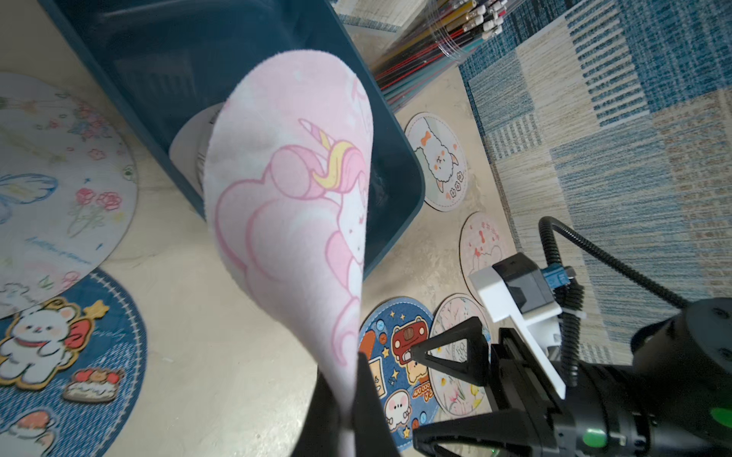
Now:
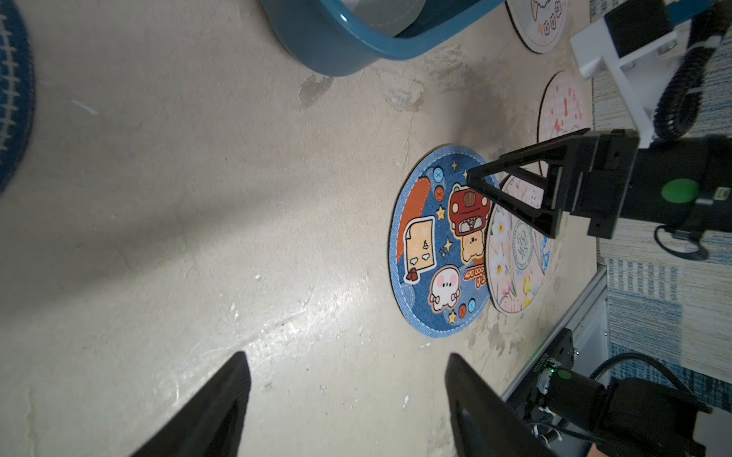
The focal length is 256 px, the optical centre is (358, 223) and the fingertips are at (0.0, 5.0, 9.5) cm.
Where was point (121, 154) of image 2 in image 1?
[183, 379]
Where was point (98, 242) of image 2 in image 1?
[169, 436]
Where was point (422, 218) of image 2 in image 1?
[371, 360]
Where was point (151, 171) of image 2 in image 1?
[199, 384]
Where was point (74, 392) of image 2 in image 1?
out of view
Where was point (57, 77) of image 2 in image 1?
[155, 348]
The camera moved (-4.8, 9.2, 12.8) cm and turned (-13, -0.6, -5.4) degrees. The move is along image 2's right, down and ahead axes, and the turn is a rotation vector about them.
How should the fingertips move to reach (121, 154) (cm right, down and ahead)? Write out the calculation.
In image 1: (183, 379)
Lens distortion: small, but non-square pixels can throw off triangulation
Estimated depth ≈ 12.2 cm
Right of the camera ≈ -11.3 cm
Down from the camera ≈ -3.1 cm
From the fingertips = (right, down, depth) - fingertips = (-11.3, -3.1, 12.2) - (0.0, 5.0, 9.5) = (-11.3, -8.1, 2.7) cm
Between the fingers? no
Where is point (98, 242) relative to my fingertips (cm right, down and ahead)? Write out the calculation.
In image 1: (169, 436)
Lens distortion: small, but non-square pixels can throw off triangulation
Estimated depth ≈ 12.0 cm
Right of the camera = (x - centre x) · depth / focal length = (98 - 358) · 12.0 / 256 = -12.2 cm
Down from the camera = (y - centre y) · depth / focal length = (242 - 223) · 12.0 / 256 = 0.9 cm
From the fingertips = (right, down, depth) - fingertips = (-12.2, 0.9, 12.0) - (0.0, 5.0, 9.5) = (-12.2, -4.1, 2.5) cm
Between the fingers? no
